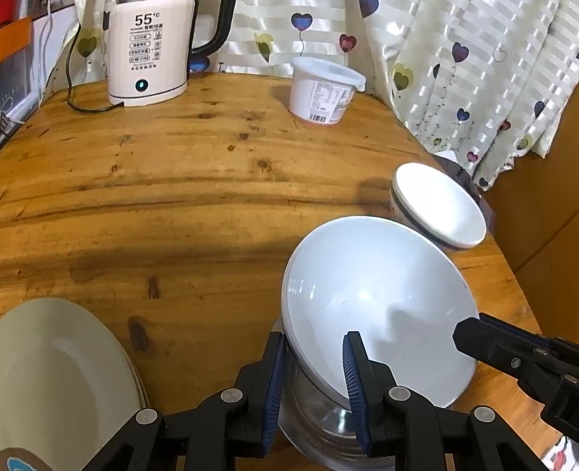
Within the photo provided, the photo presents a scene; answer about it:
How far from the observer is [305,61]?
0.38m

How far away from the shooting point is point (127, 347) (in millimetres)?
162

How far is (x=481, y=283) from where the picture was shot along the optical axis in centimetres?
27.7

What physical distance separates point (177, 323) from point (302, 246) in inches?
4.38

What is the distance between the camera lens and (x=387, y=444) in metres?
0.06

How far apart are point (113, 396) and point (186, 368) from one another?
0.06 m

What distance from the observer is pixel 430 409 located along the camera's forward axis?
0.200 ft

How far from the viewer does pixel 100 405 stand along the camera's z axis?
10.9 cm

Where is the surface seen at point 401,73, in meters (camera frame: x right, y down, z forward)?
(0.277, -0.434, 0.613)

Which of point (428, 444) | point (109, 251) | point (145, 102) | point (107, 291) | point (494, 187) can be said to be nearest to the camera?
point (428, 444)

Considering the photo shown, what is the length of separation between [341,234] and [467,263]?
23.0cm

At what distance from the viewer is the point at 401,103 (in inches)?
26.40

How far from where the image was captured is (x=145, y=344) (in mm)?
167

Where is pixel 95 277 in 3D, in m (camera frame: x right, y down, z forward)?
(-0.158, 0.028, 0.188)

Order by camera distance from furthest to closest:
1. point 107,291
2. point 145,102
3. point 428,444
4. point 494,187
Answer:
1. point 494,187
2. point 145,102
3. point 107,291
4. point 428,444

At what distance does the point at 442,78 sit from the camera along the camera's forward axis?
25.73 inches

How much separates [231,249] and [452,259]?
0.802ft

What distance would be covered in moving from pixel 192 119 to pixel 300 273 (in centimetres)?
32.7

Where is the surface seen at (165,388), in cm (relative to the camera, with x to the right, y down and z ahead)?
(-8.2, 9.5, 15.1)

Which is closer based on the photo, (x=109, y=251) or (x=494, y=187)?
(x=109, y=251)

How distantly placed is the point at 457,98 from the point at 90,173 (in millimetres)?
941

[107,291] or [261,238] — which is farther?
[261,238]

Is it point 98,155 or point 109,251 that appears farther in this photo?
point 98,155
